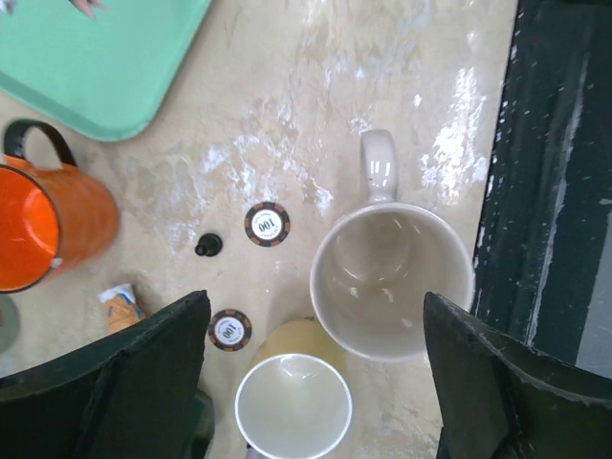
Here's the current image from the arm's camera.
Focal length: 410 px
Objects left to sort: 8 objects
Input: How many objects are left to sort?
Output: There are 8 objects left to sort.
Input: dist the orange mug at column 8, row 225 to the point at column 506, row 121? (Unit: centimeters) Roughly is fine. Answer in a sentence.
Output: The vector from the orange mug at column 8, row 225 to the point at column 506, row 121 has a length of 42 centimetres.
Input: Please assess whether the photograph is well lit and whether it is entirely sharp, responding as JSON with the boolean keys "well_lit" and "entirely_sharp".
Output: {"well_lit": true, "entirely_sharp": false}
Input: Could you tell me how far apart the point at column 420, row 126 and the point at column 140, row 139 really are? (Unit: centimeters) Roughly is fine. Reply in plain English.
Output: Straight-line distance, the point at column 420, row 126 to the point at column 140, row 139: 24 centimetres.
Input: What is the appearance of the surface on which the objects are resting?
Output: The objects are resting on a beige, mottled surface that reflects some light.
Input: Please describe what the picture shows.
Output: The picture shows a view from above of several mugs and cups, two poker chips, part of a green tray and some small items on a beige surface, with dark gripper fingers in the foreground.
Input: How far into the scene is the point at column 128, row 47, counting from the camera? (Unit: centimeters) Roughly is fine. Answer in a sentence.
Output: Measured from the camera, the point at column 128, row 47 is 35 centimetres away.
